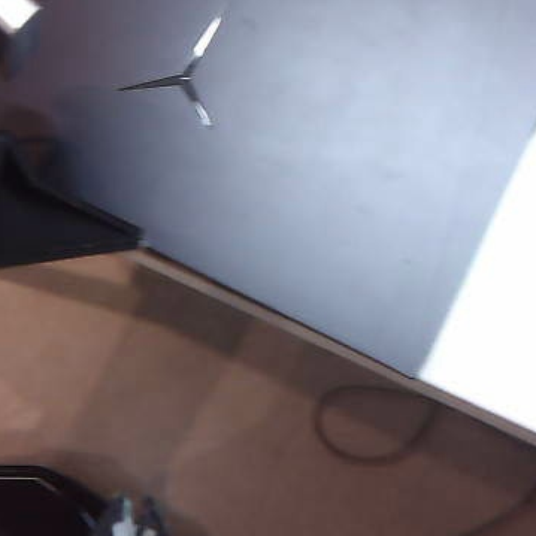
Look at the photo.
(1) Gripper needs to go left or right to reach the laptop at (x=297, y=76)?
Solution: right
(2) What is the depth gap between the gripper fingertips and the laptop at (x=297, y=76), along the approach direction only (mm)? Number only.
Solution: 306
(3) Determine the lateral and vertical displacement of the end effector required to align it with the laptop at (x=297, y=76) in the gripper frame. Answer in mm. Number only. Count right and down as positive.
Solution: 61, 40
